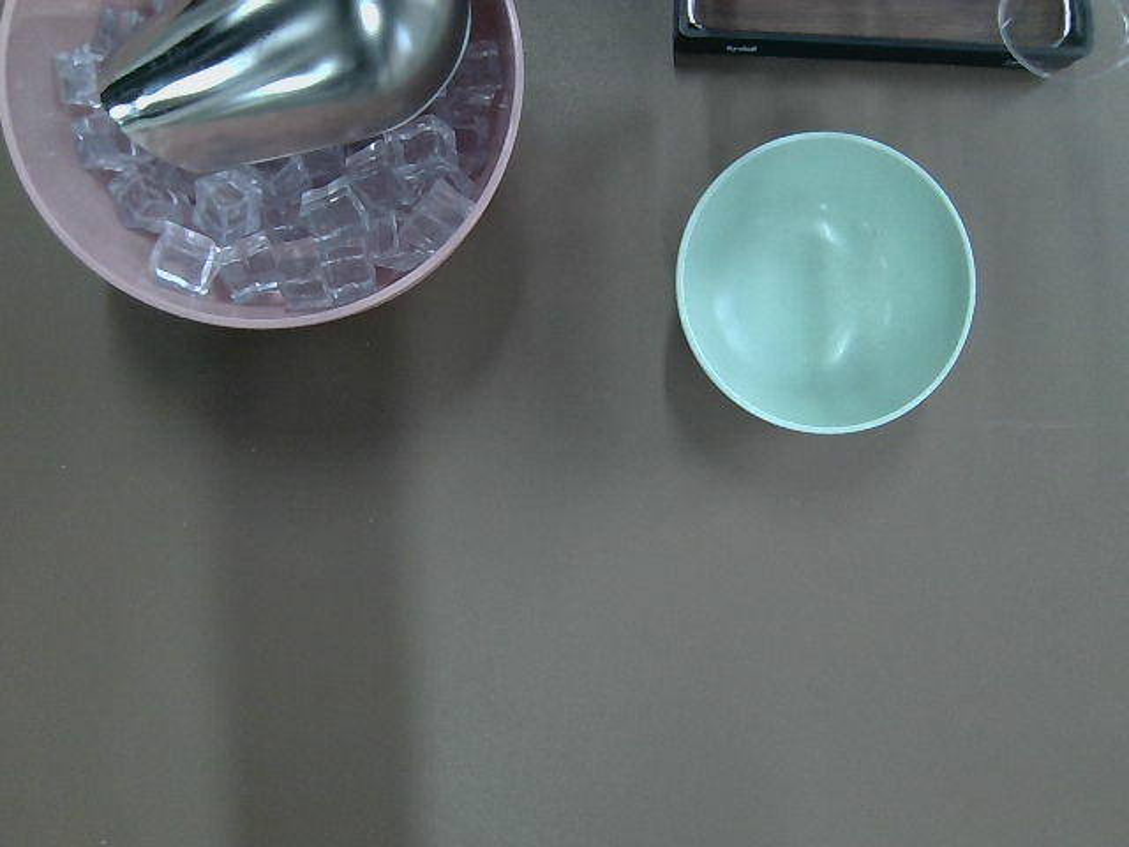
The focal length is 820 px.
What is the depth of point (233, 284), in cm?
35.1
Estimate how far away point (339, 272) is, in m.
0.355
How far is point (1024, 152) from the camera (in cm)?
42.9
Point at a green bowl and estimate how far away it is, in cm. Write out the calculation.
Position in the image: (829, 269)
Endpoints: (826, 133), (826, 433)
Apparent span = 433 - 133 = 300 px
Real span ~ 13.6 cm
Distance from the camera = focal length * real span / apparent span = 820 * 13.6 / 300 = 37.2 cm
